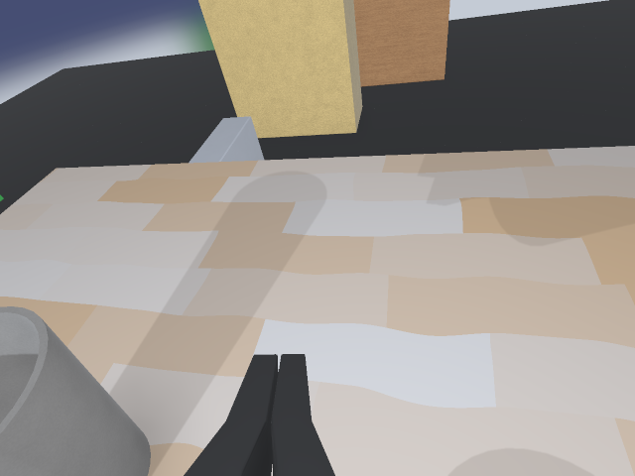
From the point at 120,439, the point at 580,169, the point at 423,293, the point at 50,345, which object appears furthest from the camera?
the point at 580,169

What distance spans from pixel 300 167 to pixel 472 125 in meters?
2.10

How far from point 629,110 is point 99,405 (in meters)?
2.70

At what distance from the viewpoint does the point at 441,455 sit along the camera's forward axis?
17.5cm

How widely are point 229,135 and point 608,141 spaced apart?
1.87m

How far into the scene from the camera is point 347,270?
26.8 centimetres

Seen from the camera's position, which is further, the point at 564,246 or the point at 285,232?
the point at 285,232

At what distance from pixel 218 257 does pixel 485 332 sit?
20.5 centimetres

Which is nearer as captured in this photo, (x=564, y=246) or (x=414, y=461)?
(x=414, y=461)

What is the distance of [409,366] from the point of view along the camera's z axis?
20.9 centimetres

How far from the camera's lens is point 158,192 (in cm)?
39.1

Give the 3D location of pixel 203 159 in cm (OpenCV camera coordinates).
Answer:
(-40.0, -27.8, 127.8)

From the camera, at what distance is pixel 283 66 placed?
2.12m

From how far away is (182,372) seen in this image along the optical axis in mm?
230

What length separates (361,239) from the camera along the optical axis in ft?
0.95

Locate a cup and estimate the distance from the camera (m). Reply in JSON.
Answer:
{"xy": [59, 410], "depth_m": 0.131}

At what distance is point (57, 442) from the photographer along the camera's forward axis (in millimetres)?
131

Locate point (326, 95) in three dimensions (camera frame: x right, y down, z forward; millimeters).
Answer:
(57, -858, 2186)
